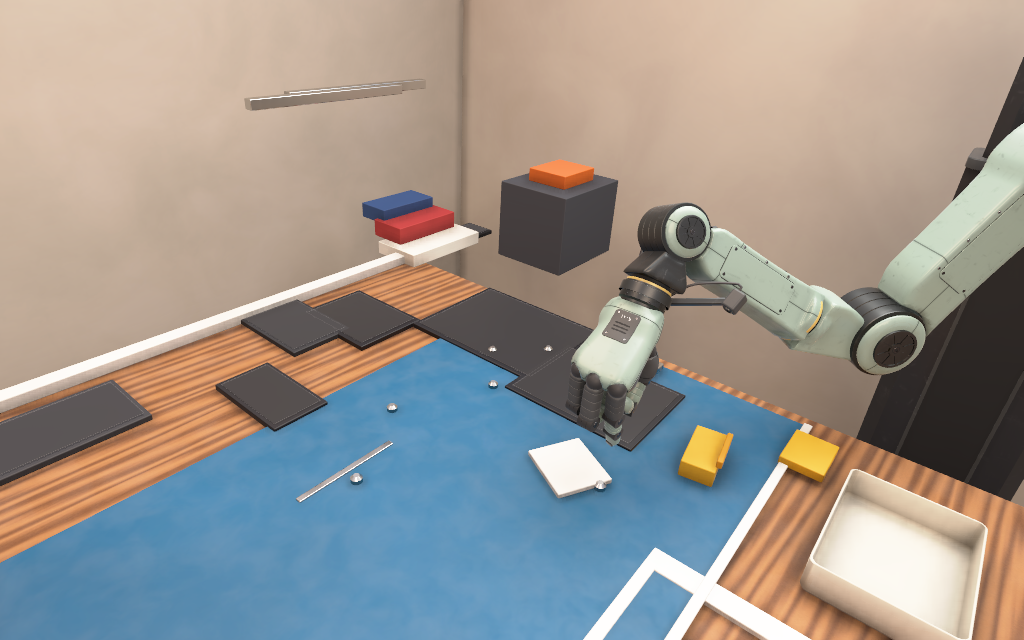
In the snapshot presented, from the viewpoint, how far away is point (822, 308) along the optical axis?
0.808m

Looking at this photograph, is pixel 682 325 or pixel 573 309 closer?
pixel 682 325

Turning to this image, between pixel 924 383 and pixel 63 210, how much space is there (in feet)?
5.532

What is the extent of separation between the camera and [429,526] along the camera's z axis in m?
0.729

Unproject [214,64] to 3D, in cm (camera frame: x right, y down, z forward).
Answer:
(-66.6, -57.2, 138.1)

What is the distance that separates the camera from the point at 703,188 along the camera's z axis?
1.610m

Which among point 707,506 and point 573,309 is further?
point 573,309

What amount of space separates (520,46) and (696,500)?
1468 mm

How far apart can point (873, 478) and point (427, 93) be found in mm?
1597

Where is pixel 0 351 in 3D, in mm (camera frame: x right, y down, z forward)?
(-1033, 64, 1246)

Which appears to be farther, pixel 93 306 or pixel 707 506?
pixel 93 306

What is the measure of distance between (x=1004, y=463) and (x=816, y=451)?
0.474 meters

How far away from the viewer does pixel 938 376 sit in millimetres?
1086

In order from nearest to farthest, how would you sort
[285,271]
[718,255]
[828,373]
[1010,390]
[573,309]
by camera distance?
1. [718,255]
2. [1010,390]
3. [828,373]
4. [285,271]
5. [573,309]

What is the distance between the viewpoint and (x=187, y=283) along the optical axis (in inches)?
59.18

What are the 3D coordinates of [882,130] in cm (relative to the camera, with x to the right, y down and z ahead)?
(79.1, -40.5, 131.8)

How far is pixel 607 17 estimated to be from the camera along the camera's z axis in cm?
161.5

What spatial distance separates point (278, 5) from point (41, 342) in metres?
0.913

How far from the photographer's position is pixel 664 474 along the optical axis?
0.829 meters

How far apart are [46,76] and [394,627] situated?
1.201 metres

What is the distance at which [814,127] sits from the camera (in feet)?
4.585

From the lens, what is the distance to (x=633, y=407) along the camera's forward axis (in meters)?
0.765

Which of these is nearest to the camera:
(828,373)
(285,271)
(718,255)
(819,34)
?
(718,255)
